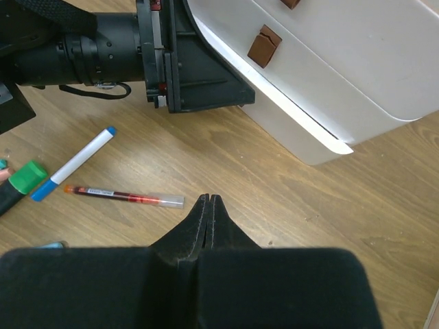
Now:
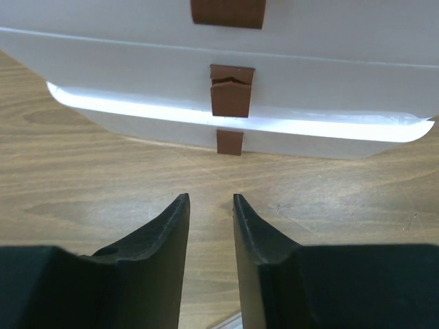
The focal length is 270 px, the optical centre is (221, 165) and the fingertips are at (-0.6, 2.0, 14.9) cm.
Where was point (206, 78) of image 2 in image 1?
[258, 31]
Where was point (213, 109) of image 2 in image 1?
[250, 49]
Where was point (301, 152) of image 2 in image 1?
[280, 136]
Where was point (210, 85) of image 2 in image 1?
[258, 34]
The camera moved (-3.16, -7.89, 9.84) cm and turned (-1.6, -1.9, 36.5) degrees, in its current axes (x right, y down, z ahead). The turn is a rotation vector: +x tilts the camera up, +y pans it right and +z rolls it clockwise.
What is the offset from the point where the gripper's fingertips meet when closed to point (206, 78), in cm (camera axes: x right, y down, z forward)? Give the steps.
Same point in image 1: (258, 31)
Lens distortion: small
With the camera's turn undone = (258, 31) rotated by (1.6, 1.9, -36.5) degrees = (176, 24)
Parallax in y = 24 - 78 = -54 px
Pixels from centre = 24 - 165 = -141 px
Depth = (focal length * move down - pixels from centre * move ahead) / parallax = (270 * (-7.89) - (-141) * 9.84) / (-54) = (-2130.3 - (-1387.44)) / (-54) = -742.86 / (-54) = 13.8 cm
Right of the camera = (x - centre x) * depth / focal length = (206 - 221) * 13.8 / 270 = -0.8 cm
Down from the camera = (y - centre y) * depth / focal length = (78 - 165) * 13.8 / 270 = -4.4 cm
Offset = (right, down, depth) - fingertips = (-0.8, -4.4, 13.8) - (-0.6, 2.0, 14.9) = (-0.2, -6.4, -1.1) cm
Is that point where the fingertips would close? no
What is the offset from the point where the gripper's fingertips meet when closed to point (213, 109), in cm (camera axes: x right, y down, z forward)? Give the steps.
Same point in image 1: (250, 49)
Lens distortion: small
With the camera's turn undone = (250, 49) rotated by (1.6, 1.9, -36.5) degrees = (181, 43)
Parallax in y = 43 - 109 = -66 px
Pixels from centre = 43 - 165 = -122 px
Depth = (focal length * move down - pixels from centre * move ahead) / parallax = (270 * (-7.89) - (-122) * 9.84) / (-66) = (-2130.3 - (-1200.48)) / (-66) = -929.82 / (-66) = 14.1 cm
Right of the camera = (x - centre x) * depth / focal length = (213 - 221) * 14.1 / 270 = -0.4 cm
Down from the camera = (y - centre y) * depth / focal length = (109 - 165) * 14.1 / 270 = -2.9 cm
Offset = (right, down, depth) - fingertips = (-0.4, -2.9, 14.1) - (-0.6, 2.0, 14.9) = (0.2, -4.9, -0.8) cm
Is that point where the fingertips would close? no
